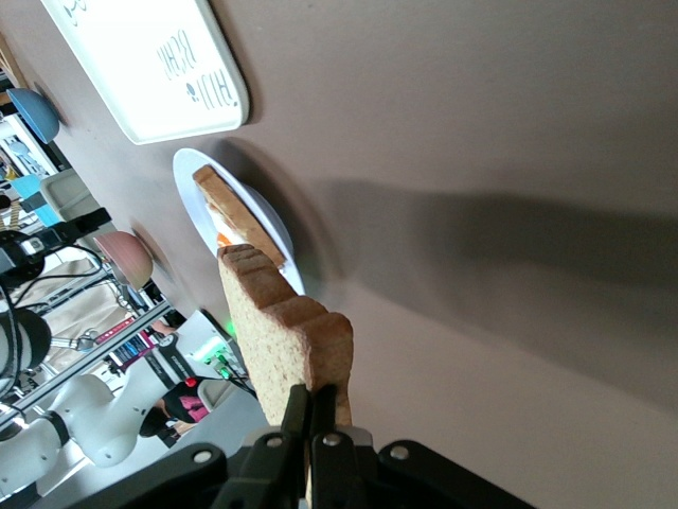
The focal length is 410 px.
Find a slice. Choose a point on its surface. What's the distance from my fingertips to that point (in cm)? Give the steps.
Where the fingertips would meet: pixel (314, 405), depth ≈ 16.4 cm
Slice: pixel (225, 202), depth ≈ 36.8 cm
Ahead = object depth − fingertip depth = 36.8 − 16.4 = 20.4 cm
Right of the fingertips ≈ -9.4 cm
Down from the fingertips ≈ -10.8 cm
Total distance = √(ahead² + right² + down²) = √(20.4² + (-9.4)² + (-10.8)²) = 24.9 cm
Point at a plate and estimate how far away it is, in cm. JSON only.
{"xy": [189, 159], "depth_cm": 40.8}
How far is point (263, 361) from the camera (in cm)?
20.0
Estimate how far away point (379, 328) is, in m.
0.398
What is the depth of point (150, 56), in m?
0.408
